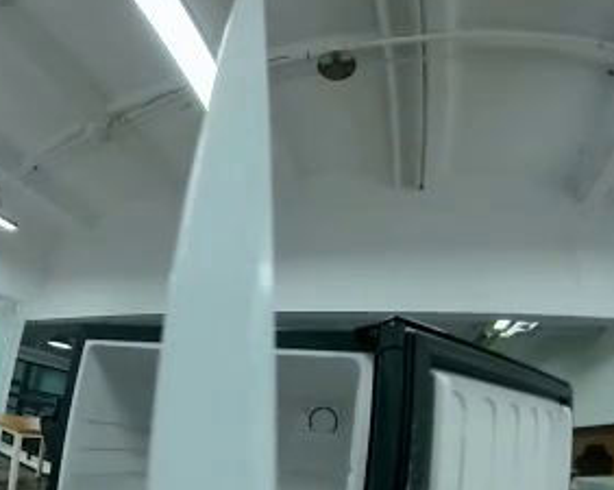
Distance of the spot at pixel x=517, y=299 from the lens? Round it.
2.56 m
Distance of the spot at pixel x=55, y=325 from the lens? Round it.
3.62 m
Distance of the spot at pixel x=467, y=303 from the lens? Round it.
2.63 m
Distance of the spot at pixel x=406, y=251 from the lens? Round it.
2.93 m
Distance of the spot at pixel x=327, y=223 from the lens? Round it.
3.19 m
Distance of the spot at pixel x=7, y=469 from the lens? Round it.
2.09 m
